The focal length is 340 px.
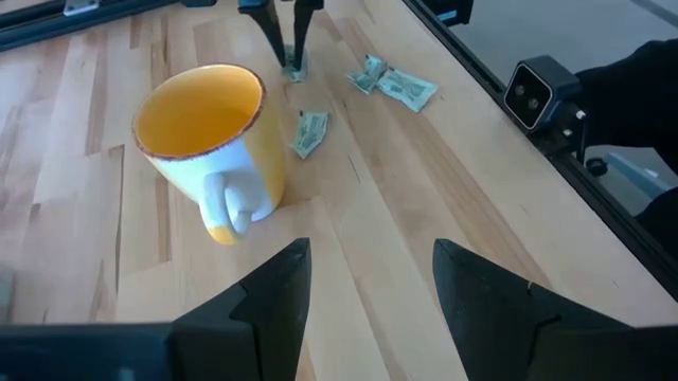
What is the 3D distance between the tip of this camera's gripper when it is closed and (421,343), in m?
0.140

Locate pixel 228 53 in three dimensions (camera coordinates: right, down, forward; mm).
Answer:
(-141, -174, 423)

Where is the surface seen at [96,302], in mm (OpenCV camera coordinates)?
(-188, 83, 261)

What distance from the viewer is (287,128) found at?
0.339 m

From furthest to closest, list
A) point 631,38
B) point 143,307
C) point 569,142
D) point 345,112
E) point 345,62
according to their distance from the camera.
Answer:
point 631,38, point 345,62, point 345,112, point 569,142, point 143,307

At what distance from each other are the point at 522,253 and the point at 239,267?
0.209 m

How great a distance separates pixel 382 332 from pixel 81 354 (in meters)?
0.212

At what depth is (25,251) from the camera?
294 mm

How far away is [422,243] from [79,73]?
0.477m

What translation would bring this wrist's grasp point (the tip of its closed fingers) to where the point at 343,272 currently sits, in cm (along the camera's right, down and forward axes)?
(-0.9, 3.9, 14.2)

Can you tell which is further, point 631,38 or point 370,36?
point 631,38

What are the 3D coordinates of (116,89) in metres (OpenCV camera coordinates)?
(-0.273, -0.126, 0.410)

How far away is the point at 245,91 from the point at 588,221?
0.265 meters

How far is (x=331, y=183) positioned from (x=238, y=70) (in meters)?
0.116

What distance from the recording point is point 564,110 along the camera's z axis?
0.262 meters

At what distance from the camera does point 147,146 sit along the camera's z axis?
20.8 cm

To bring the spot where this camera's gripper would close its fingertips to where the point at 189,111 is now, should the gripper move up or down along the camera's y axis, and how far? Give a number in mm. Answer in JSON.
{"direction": "up", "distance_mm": 77}

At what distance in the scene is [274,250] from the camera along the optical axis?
268mm

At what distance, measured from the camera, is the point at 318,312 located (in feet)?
0.780

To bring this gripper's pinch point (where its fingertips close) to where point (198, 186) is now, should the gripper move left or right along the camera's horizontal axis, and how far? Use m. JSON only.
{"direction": "left", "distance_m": 0.098}

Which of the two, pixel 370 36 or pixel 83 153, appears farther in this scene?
pixel 370 36

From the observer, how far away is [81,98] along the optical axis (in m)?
0.407

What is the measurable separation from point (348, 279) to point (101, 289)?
0.195 metres

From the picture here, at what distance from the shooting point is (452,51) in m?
0.375

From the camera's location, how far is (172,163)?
0.644 feet

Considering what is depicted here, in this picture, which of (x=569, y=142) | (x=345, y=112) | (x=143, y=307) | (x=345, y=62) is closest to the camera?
(x=143, y=307)
